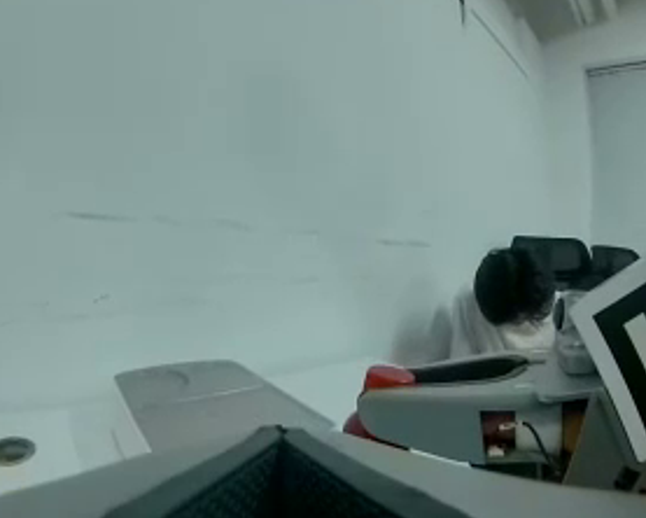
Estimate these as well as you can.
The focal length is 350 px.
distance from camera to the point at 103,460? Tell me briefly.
Roughly 0.359 m.
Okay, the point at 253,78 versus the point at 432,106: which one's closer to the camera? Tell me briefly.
Going with the point at 253,78.
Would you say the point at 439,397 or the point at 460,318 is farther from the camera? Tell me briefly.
I think the point at 460,318.
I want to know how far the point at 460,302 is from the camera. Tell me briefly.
About 1.159 m.
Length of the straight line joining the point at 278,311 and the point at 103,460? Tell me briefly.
Best guess: 0.443 m.
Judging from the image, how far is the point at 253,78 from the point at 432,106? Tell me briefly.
approx 0.699 m
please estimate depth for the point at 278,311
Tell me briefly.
That's 0.736 m.
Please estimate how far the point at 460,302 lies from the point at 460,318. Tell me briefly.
That's roughly 0.055 m.
